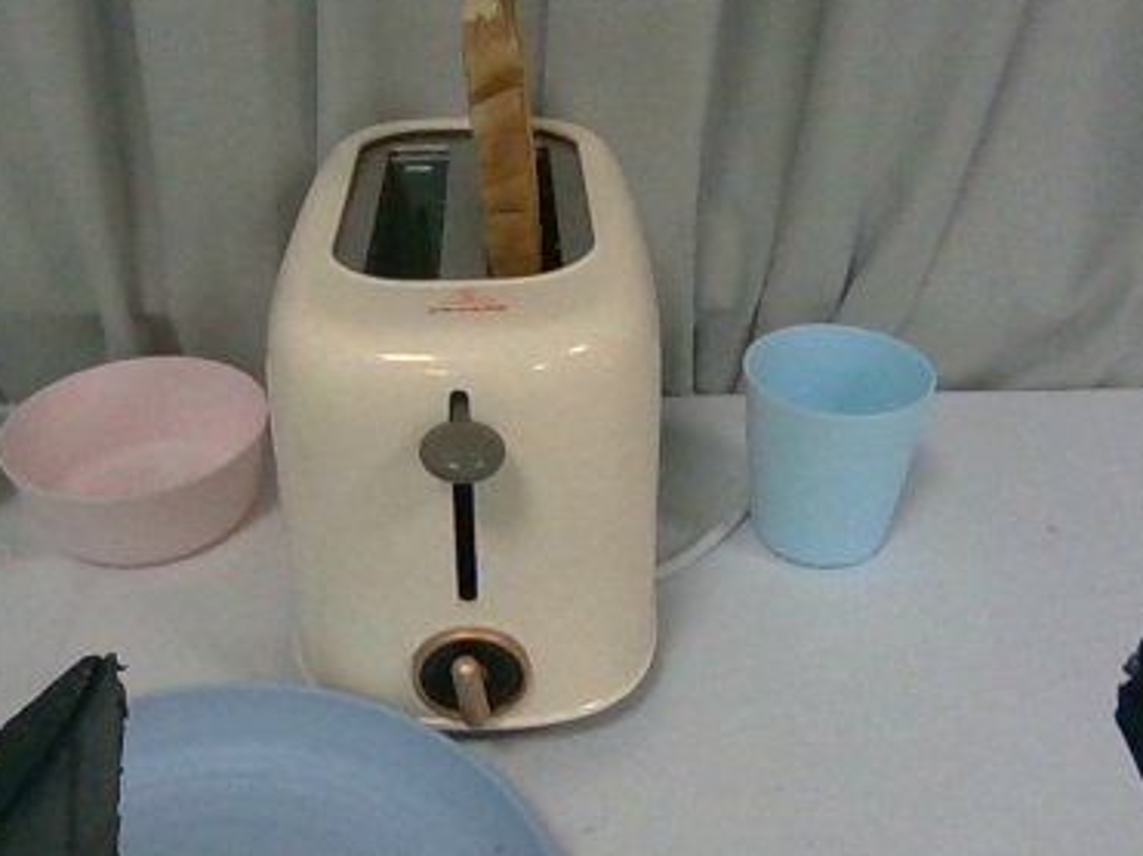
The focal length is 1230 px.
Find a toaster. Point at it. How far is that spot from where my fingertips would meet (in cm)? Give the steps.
Where the fingertips would meet: at (572, 663), depth ≈ 10.0 cm
Toaster: at (463, 417), depth ≈ 36.3 cm
Forward = object depth − fingertip depth = 36.3 − 10.0 = 26.3 cm
Right of the fingertips ≈ -1.1 cm
Down from the fingertips ≈ -1.4 cm
Distance = √(forward² + right² + down²) = √(26.3² + (-1.1)² + (-1.4)²) = 26.4 cm
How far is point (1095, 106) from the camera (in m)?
0.536
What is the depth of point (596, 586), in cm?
40.2
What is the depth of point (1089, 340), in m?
0.607
